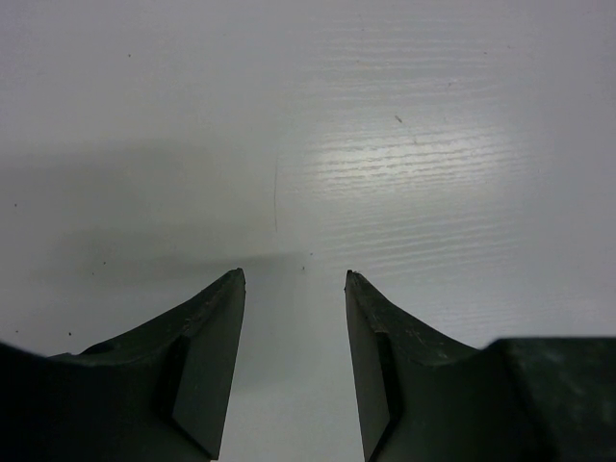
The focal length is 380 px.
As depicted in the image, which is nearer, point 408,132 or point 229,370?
point 229,370

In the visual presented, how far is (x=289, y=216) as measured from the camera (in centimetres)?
19.5

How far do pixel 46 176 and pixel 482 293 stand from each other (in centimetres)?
23.6

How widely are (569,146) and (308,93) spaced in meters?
0.151

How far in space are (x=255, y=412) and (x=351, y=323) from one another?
0.369ft

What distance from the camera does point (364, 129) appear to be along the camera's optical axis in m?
0.194

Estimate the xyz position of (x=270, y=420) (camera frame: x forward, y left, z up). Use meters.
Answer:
(0.210, 0.023, -0.106)

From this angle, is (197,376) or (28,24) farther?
(28,24)

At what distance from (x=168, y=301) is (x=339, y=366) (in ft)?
0.324

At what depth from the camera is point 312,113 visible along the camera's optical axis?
0.622ft

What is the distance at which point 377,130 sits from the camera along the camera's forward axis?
0.195 meters

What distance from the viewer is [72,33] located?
170mm

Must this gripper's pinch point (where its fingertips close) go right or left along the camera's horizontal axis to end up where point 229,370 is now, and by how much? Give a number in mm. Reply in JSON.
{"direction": "left", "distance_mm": 20}

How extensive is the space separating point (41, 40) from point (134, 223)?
9.1 cm

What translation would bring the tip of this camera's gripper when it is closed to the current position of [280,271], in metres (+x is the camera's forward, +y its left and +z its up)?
(0.050, 0.010, -0.003)

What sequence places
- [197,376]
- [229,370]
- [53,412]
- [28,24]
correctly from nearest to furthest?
[53,412]
[197,376]
[229,370]
[28,24]

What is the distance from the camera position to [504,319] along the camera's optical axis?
8.71 inches

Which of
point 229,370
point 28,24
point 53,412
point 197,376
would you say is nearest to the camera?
point 53,412

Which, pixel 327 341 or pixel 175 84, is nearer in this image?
pixel 175 84

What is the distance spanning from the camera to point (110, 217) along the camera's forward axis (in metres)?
0.183

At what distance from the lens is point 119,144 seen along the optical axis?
17.9cm

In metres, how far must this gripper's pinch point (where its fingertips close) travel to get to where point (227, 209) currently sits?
0.062

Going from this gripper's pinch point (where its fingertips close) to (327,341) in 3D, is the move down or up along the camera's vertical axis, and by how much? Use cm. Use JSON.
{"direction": "down", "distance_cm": 4.2}

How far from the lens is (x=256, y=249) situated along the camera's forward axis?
0.195 m

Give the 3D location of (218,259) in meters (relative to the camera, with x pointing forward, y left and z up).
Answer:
(0.193, 0.048, -0.014)

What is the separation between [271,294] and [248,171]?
65 mm

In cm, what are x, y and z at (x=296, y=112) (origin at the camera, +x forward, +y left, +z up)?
(18.9, 0.7, 6.0)
